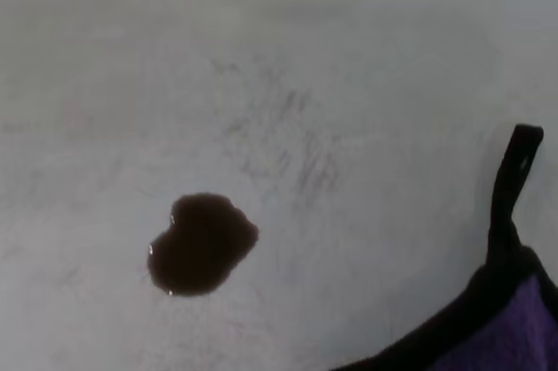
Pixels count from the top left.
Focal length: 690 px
Operator: open gripper how much for the stain? Give it in mm. A rough figure will do.
Robot: Maybe 35 mm.
